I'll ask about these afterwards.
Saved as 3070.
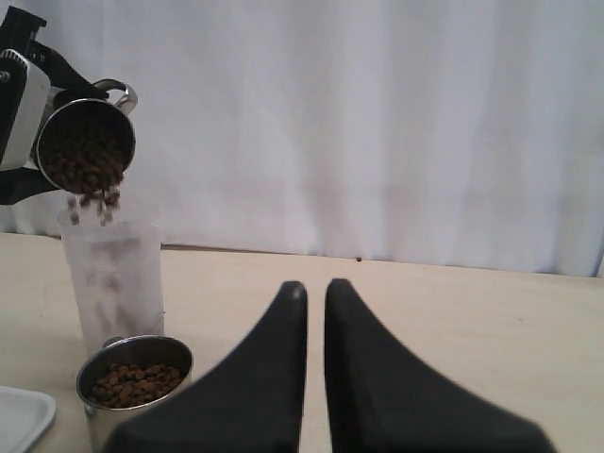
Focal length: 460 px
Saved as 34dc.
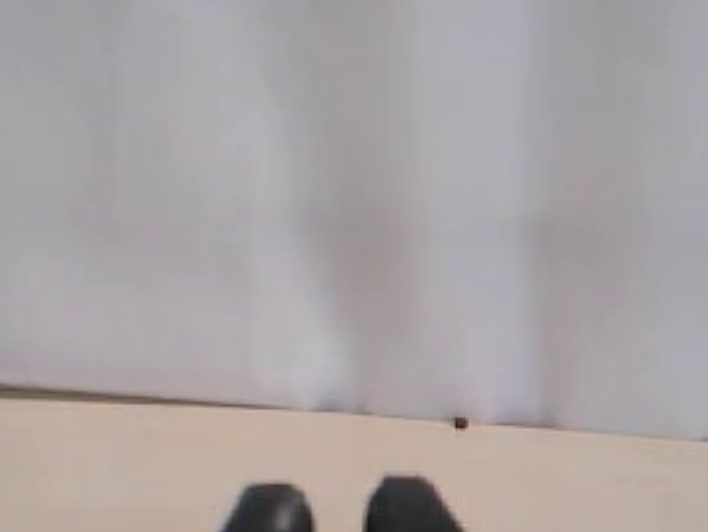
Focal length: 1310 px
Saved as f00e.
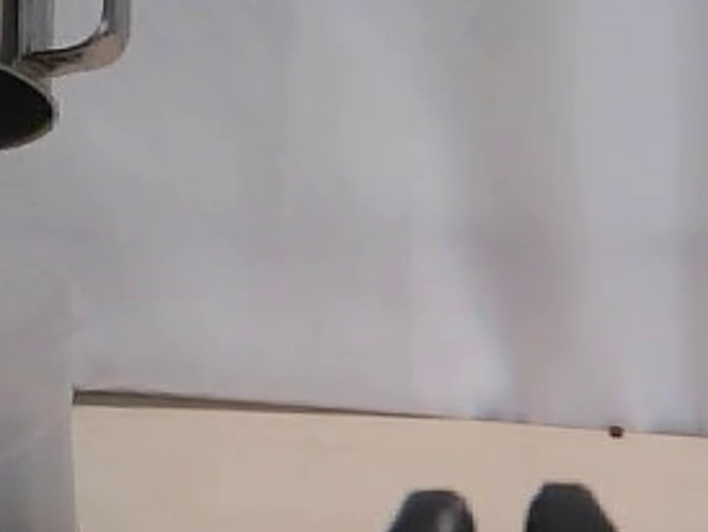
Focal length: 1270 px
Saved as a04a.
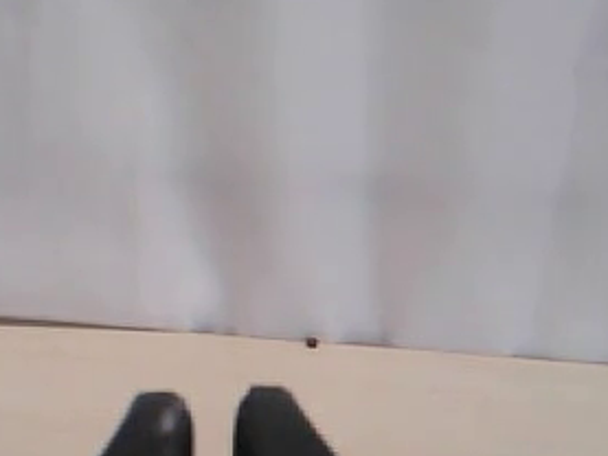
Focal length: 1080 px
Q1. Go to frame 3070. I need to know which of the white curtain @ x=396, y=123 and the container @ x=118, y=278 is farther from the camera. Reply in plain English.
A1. The white curtain lies farther out.

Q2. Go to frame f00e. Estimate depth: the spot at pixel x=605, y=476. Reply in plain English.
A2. It's roughly 669 mm from the lens.

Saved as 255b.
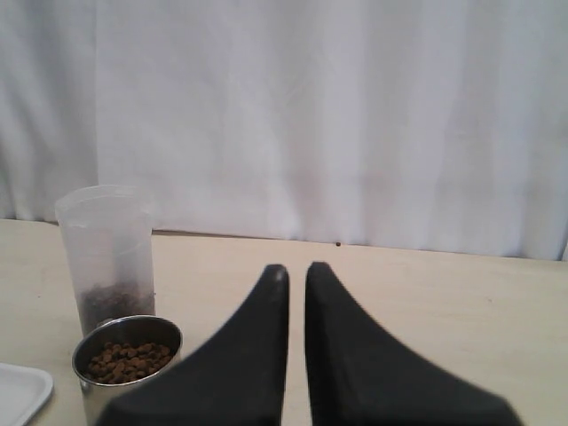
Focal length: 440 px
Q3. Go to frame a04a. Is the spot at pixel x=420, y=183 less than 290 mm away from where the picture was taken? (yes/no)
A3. no

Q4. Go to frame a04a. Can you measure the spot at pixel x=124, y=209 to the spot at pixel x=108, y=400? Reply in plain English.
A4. approx 133 mm

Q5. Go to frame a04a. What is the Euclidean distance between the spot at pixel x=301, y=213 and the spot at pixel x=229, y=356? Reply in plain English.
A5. I'd say 106 mm.

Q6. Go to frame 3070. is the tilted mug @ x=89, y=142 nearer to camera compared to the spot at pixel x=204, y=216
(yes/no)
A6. yes

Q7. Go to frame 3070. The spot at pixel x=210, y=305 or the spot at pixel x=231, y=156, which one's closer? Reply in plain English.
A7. That's the spot at pixel x=210, y=305.

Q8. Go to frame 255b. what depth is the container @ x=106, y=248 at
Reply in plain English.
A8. The depth is 400 mm.

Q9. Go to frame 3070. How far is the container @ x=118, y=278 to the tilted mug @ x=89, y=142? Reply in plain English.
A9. They're about 133 mm apart.

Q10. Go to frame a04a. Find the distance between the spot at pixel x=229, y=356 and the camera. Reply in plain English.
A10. Around 712 mm.

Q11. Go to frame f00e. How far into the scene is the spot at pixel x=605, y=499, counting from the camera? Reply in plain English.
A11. That's 643 mm.

